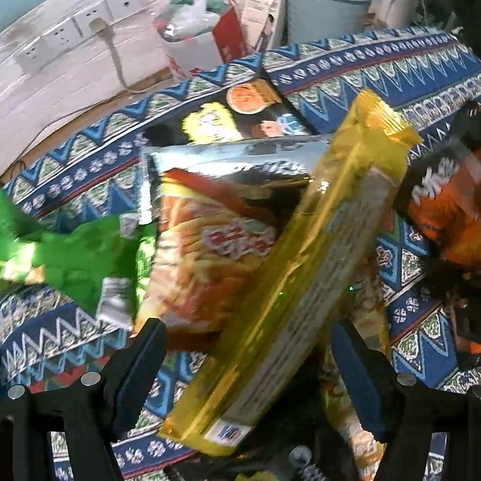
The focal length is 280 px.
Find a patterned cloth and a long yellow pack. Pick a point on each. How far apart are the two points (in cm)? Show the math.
Patterned cloth: pixel (44, 341), depth: about 13.4 cm
Long yellow pack: pixel (303, 279), depth: about 10.5 cm
Difference in the image plane: about 15.5 cm
Depth difference = 13.4 - 10.5 = 2.9 cm
Straight-line distance = sqrt(difference in the image plane^2 + depth difference^2) = sqrt(15.5^2 + 2.9^2) = 15.8 cm
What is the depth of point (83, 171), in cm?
16.6
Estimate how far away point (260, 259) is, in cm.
12.2
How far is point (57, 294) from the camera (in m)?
0.143
